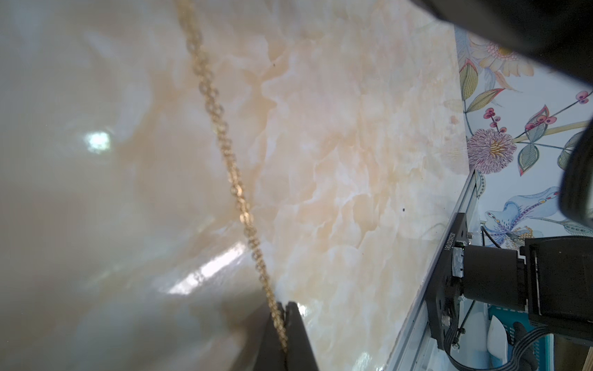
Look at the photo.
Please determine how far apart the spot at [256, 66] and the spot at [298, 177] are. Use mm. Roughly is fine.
49 mm
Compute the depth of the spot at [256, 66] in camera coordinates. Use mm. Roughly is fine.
96 mm
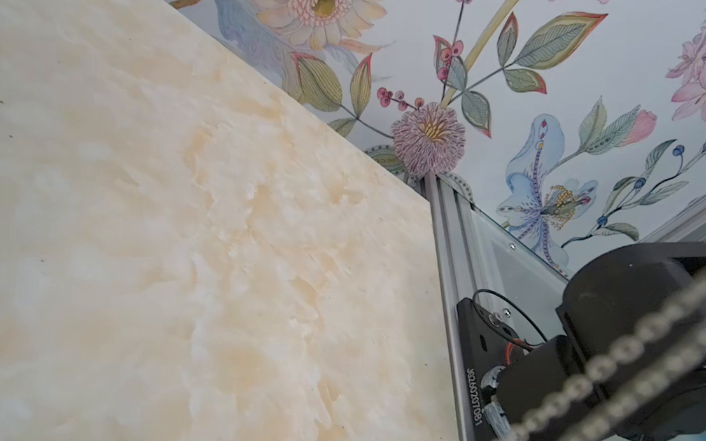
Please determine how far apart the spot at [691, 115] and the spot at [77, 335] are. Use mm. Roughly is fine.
610 mm
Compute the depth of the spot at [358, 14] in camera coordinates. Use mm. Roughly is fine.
472 mm
